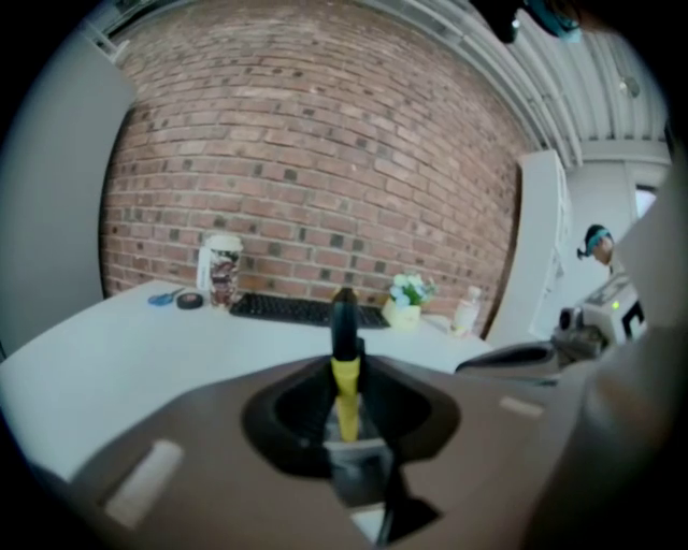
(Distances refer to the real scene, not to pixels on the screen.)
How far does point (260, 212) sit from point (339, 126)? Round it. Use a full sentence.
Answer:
distance from point (339, 126) to point (260, 212) is roughly 0.38 m
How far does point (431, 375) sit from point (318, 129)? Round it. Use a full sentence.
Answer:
distance from point (318, 129) to point (431, 375) is roughly 0.63 m
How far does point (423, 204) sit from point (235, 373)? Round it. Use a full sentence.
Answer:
distance from point (235, 373) to point (423, 204) is roughly 0.73 m
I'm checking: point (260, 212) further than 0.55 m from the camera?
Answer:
No.
